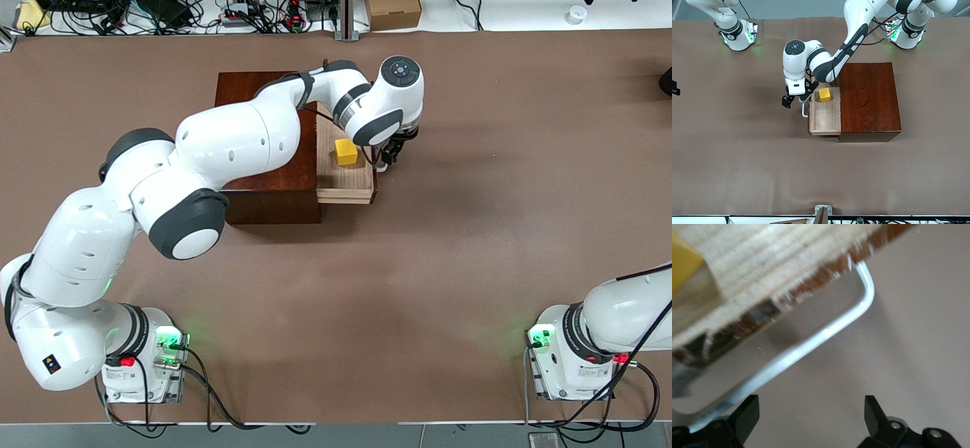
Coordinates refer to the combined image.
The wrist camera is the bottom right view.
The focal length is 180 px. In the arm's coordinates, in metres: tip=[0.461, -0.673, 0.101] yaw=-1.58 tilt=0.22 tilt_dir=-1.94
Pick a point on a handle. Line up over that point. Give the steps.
Handle: at (826, 333)
Where the gripper would land: (800, 368)
Gap right in the image ≈ 0.005 m
Gap up in the image ≈ 0.072 m
Image right, in the arm's axes = (cos(yaw), sin(yaw)) = (cos(-1.58), sin(-1.58)) = (-0.009, -1.000)
Image up, in the arm's axes = (-sin(yaw), cos(yaw)) = (1.000, -0.009)
Move = gap right × image right + gap up × image up = 0.005 × (-0.009, -1.000) + 0.072 × (1.000, -0.009) = (0.072, -0.006) m
New position = tip + move = (0.461, -0.673) + (0.072, -0.006) = (0.533, -0.679) m
Distance to move = √(0.072² + (-0.006)²) = 0.072 m
Lined up already (within 0.02 m)? 0.072 ≥ 0.02, so no
